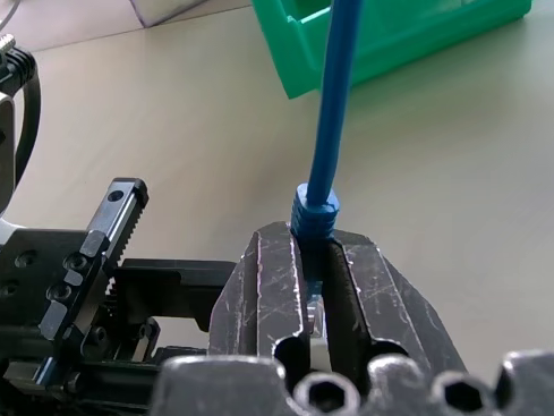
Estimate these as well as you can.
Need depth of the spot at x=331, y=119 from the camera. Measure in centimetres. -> Close to 7.5 cm.
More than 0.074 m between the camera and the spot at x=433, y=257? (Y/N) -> Y
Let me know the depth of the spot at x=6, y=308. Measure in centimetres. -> Roughly 11.1 cm from the viewpoint.
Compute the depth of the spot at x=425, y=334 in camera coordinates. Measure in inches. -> Close to 2.6 in.
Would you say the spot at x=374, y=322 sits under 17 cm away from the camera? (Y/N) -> Y
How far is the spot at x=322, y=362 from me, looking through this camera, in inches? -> Looks like 3.2 in.
